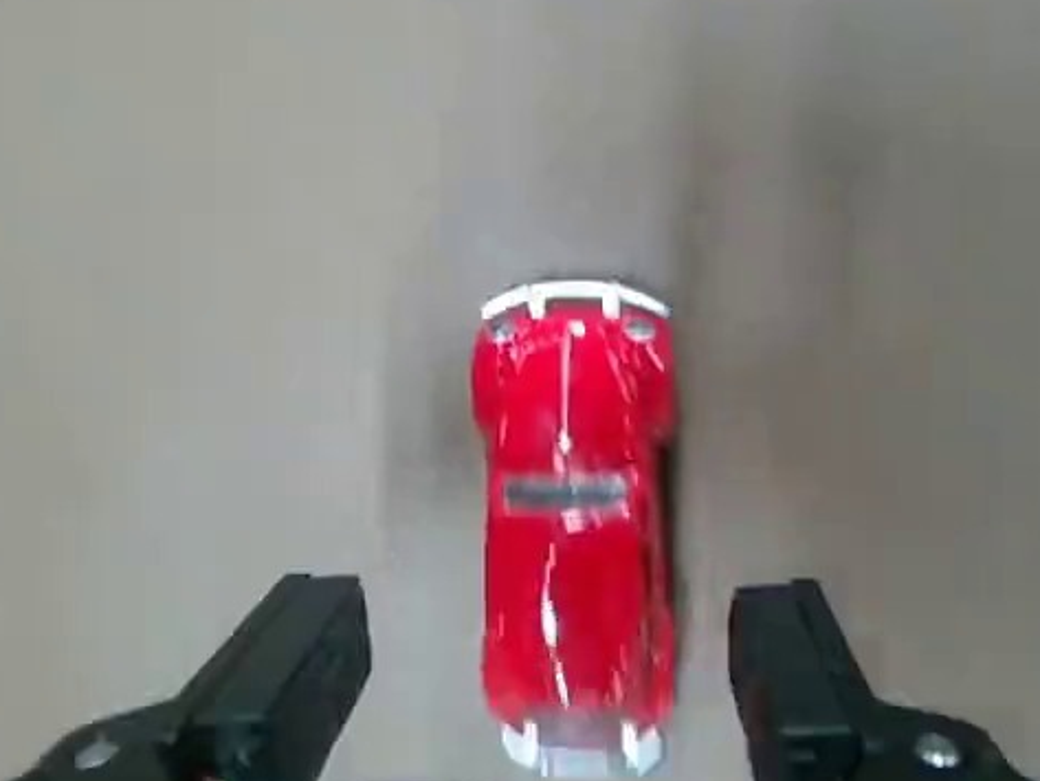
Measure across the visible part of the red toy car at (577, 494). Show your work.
Real size ~ 12.0 cm
Edge pixels: (568, 277), (590, 776)
Size in the image = sqrt((590 - 568)**2 + (776 - 277)**2) = 499 px
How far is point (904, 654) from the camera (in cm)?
20.8
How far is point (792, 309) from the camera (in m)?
0.202
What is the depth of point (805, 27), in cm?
19.6
